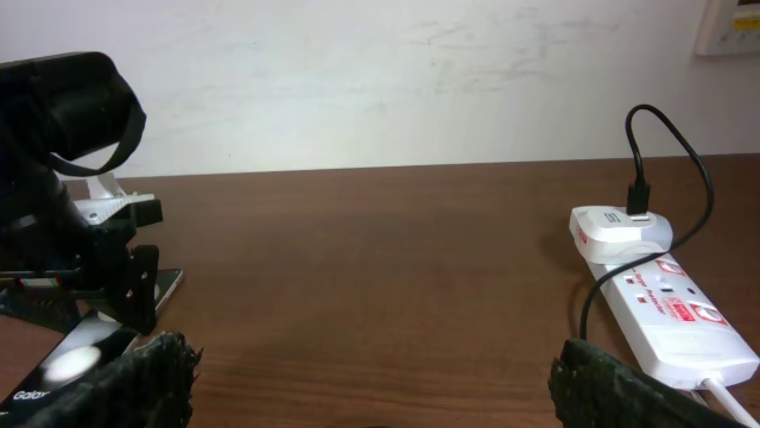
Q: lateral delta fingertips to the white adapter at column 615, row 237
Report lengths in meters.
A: 0.197 to the right
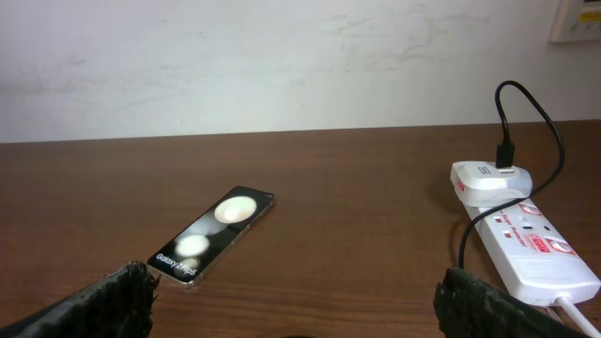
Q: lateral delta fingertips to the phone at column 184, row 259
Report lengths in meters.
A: 0.126 to the left
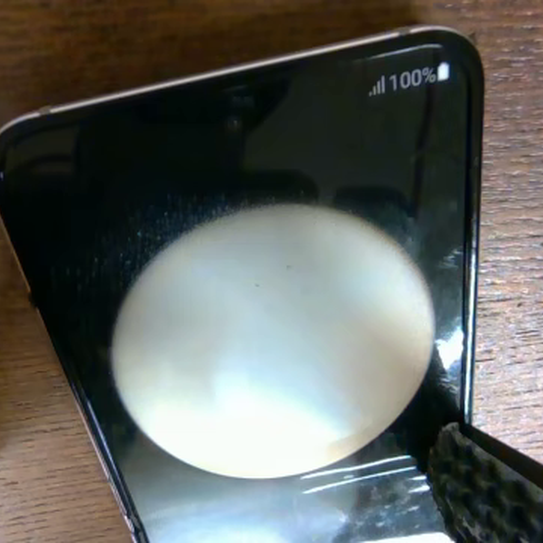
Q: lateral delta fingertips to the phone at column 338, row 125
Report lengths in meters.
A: 0.019 to the right
